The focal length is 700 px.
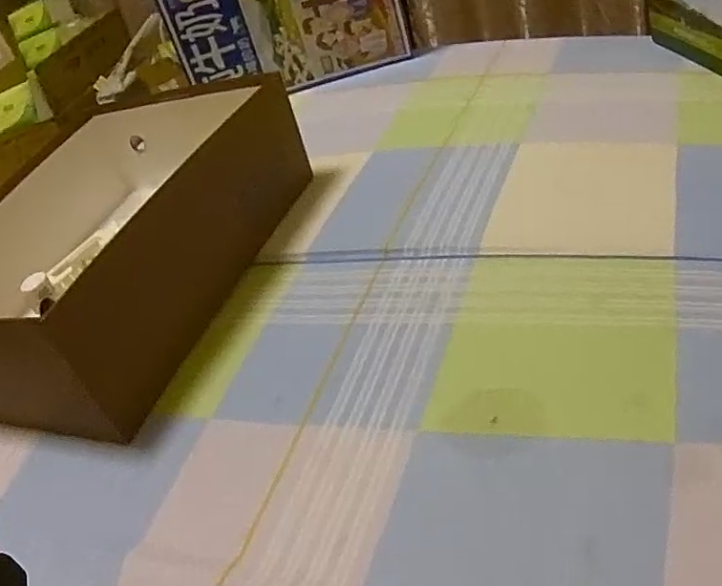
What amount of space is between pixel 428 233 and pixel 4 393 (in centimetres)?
34.9

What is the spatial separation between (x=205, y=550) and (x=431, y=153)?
43.1 centimetres

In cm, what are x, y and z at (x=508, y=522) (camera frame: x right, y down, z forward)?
(7.5, 11.4, 34.1)

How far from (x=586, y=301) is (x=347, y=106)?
44.5 cm

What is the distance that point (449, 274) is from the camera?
520 millimetres

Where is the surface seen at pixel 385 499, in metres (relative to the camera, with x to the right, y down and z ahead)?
(0.013, 0.111, 0.374)

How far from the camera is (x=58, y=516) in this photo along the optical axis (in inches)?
16.82

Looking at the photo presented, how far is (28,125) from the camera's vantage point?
4.438 feet

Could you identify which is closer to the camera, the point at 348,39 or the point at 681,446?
the point at 681,446

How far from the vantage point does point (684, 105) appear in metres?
0.642

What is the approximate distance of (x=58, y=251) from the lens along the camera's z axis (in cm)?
69.2

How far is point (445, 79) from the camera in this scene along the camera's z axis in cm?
80.3

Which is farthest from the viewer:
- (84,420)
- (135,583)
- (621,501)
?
(84,420)

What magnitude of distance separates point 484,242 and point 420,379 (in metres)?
0.146

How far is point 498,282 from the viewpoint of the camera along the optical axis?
0.497 m

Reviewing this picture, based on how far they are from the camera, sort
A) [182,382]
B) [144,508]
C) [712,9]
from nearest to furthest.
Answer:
[144,508] → [182,382] → [712,9]

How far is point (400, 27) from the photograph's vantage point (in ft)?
2.800

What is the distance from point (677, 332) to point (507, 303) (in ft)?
0.382

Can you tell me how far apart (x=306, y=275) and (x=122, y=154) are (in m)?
0.320

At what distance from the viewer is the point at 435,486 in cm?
37.2

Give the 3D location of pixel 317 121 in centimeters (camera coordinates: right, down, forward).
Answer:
(-4.9, -19.6, 79.7)

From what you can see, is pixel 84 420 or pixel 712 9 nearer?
pixel 84 420

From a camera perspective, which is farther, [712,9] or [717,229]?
[712,9]
